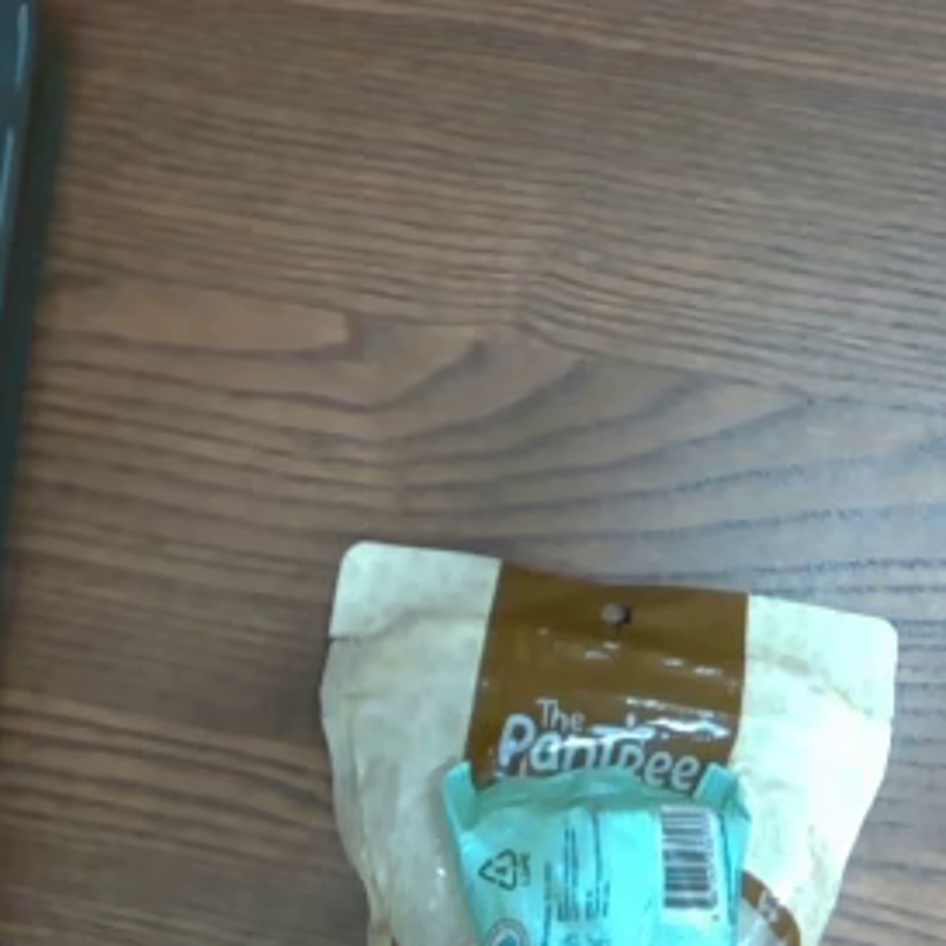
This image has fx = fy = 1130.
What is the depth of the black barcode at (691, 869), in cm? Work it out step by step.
Real size ≈ 2.5 cm
Edge pixels: (691, 805), (691, 909)
Apparent size = 909 − 805 = 104 px
Distance = focal length × real size / apparent size = 1130 × 2.5 / 104 = 27.2 cm
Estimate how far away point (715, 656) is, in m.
0.299
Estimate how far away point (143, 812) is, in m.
0.318
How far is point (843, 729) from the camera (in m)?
0.303
